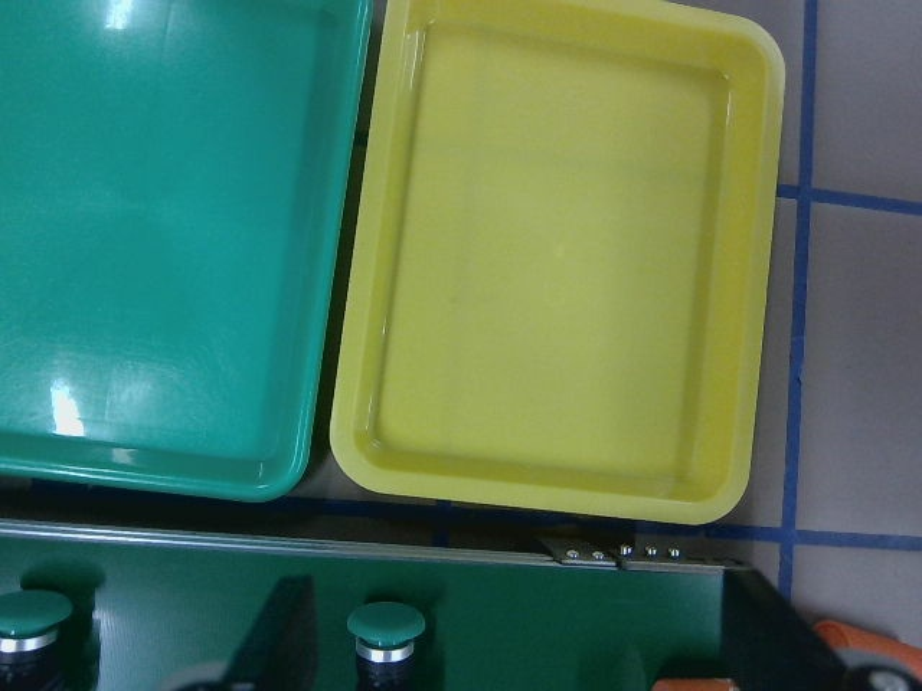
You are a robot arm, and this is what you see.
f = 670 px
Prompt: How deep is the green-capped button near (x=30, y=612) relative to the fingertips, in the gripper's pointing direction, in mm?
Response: About 154 mm

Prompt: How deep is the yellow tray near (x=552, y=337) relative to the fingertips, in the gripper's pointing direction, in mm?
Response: About 287 mm

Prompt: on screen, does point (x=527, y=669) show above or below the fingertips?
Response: Below

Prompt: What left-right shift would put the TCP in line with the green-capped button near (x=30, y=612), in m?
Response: Left 0.223 m

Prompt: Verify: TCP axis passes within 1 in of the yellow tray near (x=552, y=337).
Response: Nope

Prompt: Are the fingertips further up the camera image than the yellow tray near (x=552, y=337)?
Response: Nope

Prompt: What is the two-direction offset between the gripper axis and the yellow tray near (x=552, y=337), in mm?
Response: Right 45 mm and up 32 mm

